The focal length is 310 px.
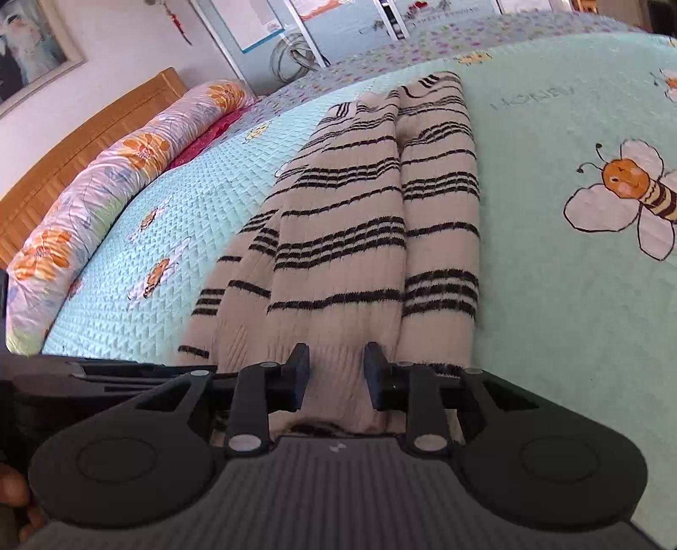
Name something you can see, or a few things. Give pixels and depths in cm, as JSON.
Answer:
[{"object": "wooden headboard", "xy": [85, 140], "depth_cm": 103.3}, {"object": "rolled floral quilt", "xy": [106, 178], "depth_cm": 82.8}, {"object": "sweater", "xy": [364, 220], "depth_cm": 21.0}]

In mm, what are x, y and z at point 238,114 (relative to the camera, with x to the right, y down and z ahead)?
(-507, -796, 1355)

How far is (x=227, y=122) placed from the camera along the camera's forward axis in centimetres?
130.0

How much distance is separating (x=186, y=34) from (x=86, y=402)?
2665mm

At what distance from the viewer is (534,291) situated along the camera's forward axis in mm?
148

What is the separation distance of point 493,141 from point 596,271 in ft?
0.593

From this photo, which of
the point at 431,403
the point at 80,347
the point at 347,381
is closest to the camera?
the point at 431,403

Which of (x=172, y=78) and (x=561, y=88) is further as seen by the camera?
(x=172, y=78)

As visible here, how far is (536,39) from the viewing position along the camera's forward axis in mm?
470

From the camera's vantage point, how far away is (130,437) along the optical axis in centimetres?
4.7

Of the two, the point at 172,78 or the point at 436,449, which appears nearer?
the point at 436,449

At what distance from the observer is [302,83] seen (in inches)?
46.90

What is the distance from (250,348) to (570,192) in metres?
0.245

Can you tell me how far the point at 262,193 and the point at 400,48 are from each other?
94.9 cm

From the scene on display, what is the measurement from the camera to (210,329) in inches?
8.61

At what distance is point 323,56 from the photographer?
1978mm

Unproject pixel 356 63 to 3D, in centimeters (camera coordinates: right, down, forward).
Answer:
(5.9, -82.1, 101.7)

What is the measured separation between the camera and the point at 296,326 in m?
0.178
